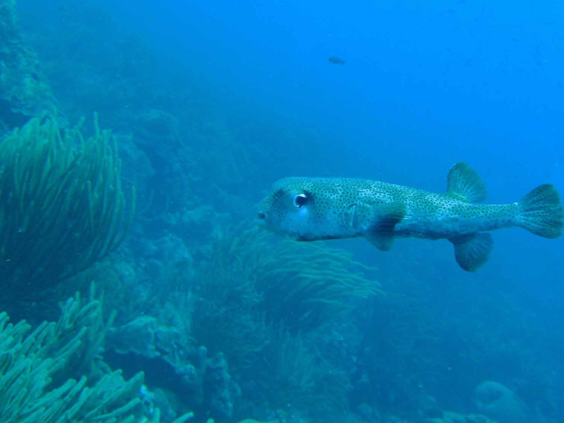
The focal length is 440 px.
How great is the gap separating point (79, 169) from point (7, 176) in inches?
23.2

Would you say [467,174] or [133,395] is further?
[133,395]

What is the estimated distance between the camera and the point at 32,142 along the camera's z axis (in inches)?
191

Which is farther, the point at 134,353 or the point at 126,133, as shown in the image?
the point at 126,133

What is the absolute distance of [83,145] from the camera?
512cm

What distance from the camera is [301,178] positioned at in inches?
85.0

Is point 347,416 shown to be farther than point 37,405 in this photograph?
Yes

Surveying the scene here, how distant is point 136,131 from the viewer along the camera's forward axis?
41.0 ft

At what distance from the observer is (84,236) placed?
16.2ft

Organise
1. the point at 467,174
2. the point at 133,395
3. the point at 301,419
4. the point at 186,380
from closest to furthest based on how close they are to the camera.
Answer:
1. the point at 467,174
2. the point at 133,395
3. the point at 186,380
4. the point at 301,419

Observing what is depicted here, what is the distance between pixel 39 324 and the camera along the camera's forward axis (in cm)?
402

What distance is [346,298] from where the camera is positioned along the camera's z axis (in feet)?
30.4

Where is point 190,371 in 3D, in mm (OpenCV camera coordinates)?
(-923, 1703, 5020)

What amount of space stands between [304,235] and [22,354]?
1977 millimetres

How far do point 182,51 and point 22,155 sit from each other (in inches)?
1555

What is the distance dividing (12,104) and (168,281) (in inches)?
165

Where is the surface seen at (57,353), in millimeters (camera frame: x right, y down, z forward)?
(-1658, 1074, 3758)

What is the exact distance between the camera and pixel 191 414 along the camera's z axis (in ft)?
10.8

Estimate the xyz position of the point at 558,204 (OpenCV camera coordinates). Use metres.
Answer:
(1.53, -0.04, 2.23)

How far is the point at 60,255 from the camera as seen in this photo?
477 centimetres

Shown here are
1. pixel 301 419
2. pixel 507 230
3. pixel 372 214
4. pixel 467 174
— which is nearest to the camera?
pixel 372 214

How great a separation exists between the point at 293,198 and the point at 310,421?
5748mm

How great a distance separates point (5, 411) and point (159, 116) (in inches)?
446
